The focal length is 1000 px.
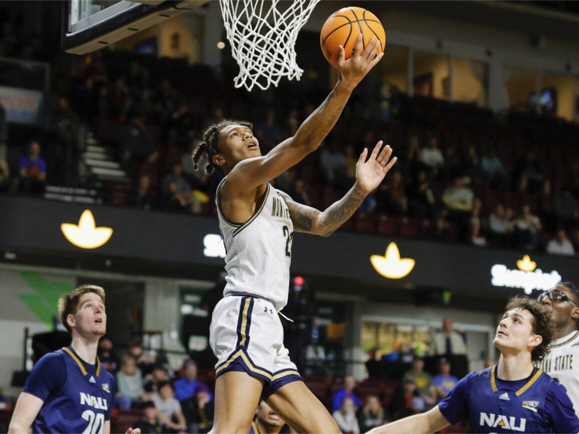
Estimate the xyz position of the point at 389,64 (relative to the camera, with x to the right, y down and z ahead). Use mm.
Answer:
(2292, -3507, 22978)

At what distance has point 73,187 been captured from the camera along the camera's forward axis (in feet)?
45.2

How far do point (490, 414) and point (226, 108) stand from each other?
44.3 feet

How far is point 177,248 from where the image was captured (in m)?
14.3

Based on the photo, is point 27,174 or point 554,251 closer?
point 27,174

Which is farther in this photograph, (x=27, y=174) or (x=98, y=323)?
(x=27, y=174)

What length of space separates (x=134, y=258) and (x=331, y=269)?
10.2ft

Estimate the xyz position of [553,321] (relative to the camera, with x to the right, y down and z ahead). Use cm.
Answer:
(164, 65, 619)

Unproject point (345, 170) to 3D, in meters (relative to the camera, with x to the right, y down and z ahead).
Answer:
(0.93, -0.78, 16.64)

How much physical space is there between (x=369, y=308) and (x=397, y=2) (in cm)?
640

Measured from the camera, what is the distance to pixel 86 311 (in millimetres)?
5750

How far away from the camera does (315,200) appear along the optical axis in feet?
53.1

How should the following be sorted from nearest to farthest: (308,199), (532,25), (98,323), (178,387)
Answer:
1. (98,323)
2. (178,387)
3. (308,199)
4. (532,25)

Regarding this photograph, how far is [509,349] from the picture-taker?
5153 millimetres

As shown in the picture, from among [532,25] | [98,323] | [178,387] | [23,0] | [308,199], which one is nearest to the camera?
[98,323]

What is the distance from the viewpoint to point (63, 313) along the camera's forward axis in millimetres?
5893

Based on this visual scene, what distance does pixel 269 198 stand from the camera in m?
5.11

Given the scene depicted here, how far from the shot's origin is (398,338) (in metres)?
19.6

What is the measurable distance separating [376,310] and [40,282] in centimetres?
670

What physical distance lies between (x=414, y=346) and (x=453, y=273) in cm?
337

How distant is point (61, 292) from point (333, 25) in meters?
12.1

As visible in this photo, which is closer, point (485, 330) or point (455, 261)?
point (455, 261)

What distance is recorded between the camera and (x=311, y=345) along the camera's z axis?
1429 centimetres
